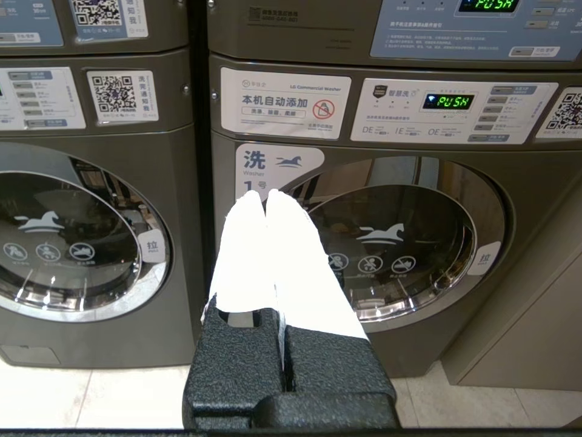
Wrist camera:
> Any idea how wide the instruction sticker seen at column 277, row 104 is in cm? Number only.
10.1
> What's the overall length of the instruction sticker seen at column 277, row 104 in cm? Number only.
19.2
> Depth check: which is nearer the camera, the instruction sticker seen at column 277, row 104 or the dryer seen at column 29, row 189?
instruction sticker
